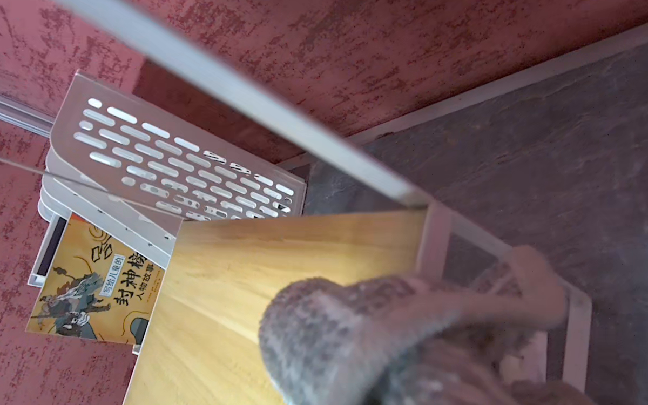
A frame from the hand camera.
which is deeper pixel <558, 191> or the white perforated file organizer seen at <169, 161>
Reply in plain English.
Between pixel <558, 191> and the white perforated file organizer seen at <169, 161>, the one lying at greater depth is the white perforated file organizer seen at <169, 161>.
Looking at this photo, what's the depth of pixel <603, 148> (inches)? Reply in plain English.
In this image, the depth of pixel <603, 148> is roughly 8.7 inches.
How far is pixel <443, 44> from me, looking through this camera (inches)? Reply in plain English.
Pixel <443, 44> is at a depth of 12.8 inches.
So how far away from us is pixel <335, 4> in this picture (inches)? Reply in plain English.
Pixel <335, 4> appears at a camera distance of 12.7 inches.
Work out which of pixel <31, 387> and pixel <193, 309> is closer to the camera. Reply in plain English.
Pixel <31, 387> and pixel <193, 309> differ in depth, and the closer of them is pixel <193, 309>.
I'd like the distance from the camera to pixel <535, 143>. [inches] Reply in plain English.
From where the picture was taken, pixel <535, 143> is about 10.3 inches away.
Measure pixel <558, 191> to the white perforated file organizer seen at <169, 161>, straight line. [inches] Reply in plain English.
From pixel <558, 191> to the white perforated file organizer seen at <169, 161> it is 15.0 inches.
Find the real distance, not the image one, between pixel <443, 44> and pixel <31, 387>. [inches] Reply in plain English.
The segment joining pixel <443, 44> and pixel <31, 387> has a length of 35.0 inches.
